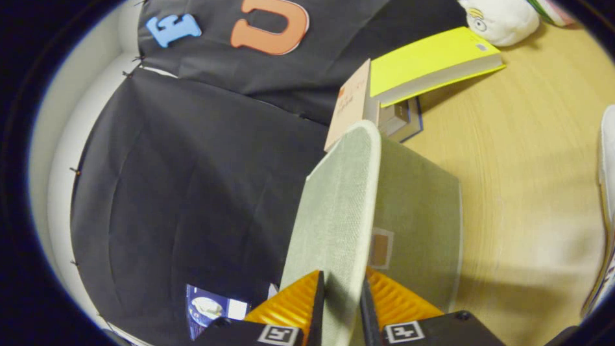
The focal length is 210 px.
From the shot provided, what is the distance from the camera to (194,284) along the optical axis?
77.0 cm

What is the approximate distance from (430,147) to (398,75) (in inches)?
6.47

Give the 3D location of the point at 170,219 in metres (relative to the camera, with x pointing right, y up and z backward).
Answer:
(-0.659, -0.234, -0.801)

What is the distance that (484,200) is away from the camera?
19.5 cm

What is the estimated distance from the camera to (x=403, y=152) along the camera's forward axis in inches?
7.71

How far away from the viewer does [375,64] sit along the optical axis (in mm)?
394

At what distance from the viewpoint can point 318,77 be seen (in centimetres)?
73.8

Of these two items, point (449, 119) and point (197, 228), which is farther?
point (197, 228)

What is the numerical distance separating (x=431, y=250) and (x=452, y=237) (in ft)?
0.164

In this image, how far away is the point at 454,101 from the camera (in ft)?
0.991

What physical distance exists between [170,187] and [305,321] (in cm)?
98.5

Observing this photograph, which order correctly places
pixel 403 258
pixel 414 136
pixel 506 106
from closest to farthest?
pixel 403 258 < pixel 506 106 < pixel 414 136

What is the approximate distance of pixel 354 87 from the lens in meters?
0.461

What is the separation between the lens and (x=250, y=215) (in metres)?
0.872

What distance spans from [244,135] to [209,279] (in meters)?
0.793

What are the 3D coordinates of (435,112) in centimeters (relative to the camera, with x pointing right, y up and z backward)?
(25.1, 14.5, -34.8)

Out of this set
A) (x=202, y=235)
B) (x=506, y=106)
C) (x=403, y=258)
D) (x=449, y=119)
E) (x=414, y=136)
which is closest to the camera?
(x=403, y=258)

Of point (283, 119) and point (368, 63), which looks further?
point (283, 119)

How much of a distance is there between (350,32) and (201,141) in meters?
0.782

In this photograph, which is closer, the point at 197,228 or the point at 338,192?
the point at 338,192

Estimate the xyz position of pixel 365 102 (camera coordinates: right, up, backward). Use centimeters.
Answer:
(10.7, 15.9, -37.3)

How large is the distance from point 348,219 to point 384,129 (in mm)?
287

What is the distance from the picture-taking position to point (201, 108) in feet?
2.878
